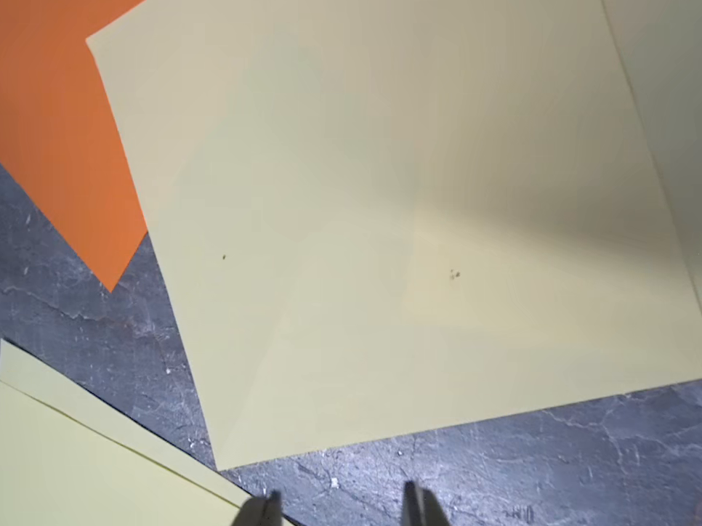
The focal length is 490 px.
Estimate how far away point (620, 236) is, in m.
0.154
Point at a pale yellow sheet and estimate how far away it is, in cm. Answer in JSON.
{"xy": [312, 117], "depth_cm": 18.7}
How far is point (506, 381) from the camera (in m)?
0.171
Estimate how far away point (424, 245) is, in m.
0.177
